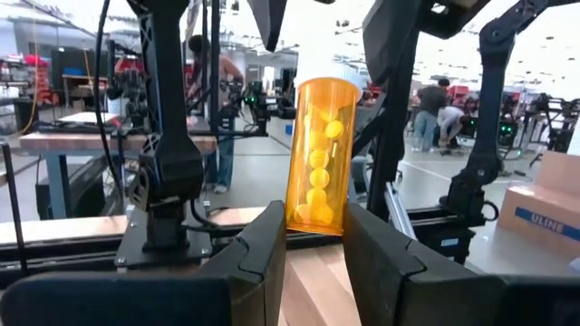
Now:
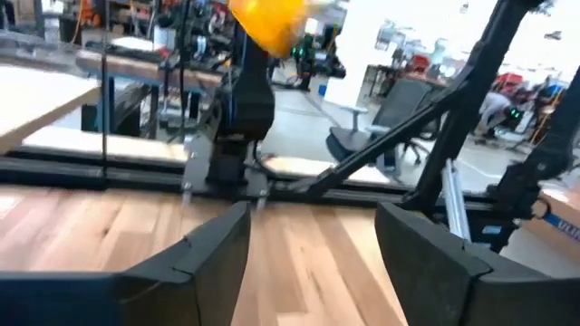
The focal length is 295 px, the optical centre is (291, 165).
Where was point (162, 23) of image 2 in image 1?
[111, 95]
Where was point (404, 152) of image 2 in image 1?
hidden
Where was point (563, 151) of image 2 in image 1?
[494, 155]
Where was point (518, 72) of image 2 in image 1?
[464, 84]
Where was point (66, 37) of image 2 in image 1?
[22, 120]
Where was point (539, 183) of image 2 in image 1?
[482, 187]
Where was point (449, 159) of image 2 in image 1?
[388, 182]
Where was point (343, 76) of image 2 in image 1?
[293, 116]
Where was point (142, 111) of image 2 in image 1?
[106, 182]
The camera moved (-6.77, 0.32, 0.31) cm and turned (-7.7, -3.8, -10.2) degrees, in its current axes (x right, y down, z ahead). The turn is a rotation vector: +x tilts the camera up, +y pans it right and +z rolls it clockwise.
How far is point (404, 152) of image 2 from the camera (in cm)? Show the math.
In image 1: hidden, so can't triangulate
Depth by eye ≈ 386.8 cm
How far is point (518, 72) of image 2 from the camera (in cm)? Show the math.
In image 1: (464, 84)
Lens distortion: small
With the camera's turn undone = (464, 84) rotated by (7.7, 3.8, 10.2) degrees = (516, 72)
Disparity in x = 516 − 518 = -2 px, too small to triangulate
Depth by eye ≈ 404.4 cm
